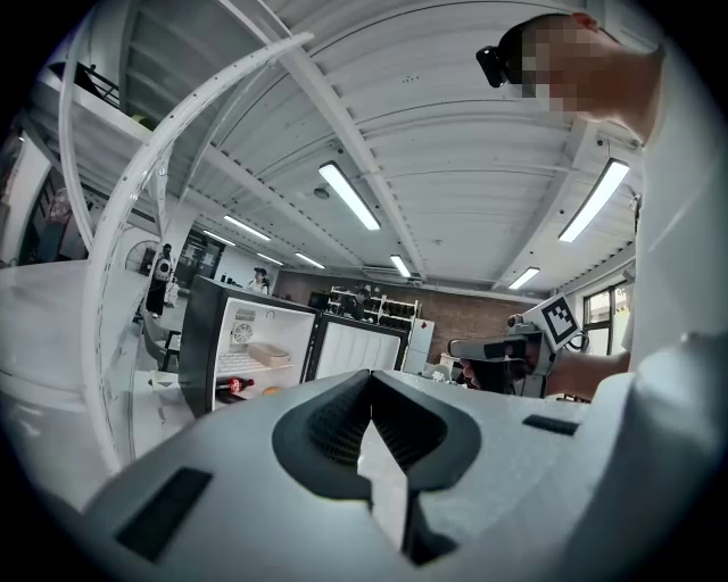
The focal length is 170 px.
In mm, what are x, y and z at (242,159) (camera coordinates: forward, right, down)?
(1817, -1783, -1874)

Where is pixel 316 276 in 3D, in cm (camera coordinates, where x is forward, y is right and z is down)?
(559.2, -164.1, -39.8)

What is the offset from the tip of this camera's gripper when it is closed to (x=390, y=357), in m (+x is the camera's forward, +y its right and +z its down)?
(0.641, 0.105, 0.263)

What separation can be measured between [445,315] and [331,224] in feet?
12.585

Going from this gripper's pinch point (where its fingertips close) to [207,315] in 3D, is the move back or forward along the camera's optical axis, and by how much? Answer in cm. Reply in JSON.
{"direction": "forward", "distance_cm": 26.4}

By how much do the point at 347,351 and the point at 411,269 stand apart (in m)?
4.163

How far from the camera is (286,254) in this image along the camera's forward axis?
5245mm

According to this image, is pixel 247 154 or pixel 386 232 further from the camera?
pixel 386 232

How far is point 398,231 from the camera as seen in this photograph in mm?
2747

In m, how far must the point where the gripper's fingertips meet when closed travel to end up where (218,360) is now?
0.654

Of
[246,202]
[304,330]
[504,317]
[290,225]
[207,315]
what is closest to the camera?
[207,315]

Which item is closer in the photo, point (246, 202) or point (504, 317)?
point (246, 202)

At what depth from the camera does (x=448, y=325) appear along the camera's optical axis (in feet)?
14.790

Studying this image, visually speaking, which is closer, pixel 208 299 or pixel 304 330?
pixel 208 299

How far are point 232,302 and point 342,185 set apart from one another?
1637mm

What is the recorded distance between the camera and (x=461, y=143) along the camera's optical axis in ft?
3.816

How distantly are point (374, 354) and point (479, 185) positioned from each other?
2.066m

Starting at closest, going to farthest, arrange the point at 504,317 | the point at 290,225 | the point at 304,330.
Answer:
1. the point at 304,330
2. the point at 290,225
3. the point at 504,317

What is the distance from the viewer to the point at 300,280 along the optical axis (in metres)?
5.673

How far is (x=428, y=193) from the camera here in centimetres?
194.9

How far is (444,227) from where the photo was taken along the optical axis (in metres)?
2.554

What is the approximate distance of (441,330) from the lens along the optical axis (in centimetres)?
451.9

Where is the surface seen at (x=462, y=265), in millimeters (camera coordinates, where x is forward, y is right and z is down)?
(3662, 2232, -540)

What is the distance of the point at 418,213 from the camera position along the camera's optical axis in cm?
238.9

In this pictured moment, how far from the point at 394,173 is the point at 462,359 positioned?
213.7 cm

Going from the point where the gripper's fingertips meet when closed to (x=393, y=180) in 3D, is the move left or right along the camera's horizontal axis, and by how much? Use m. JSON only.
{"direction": "right", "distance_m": 0.322}

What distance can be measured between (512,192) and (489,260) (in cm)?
194.7
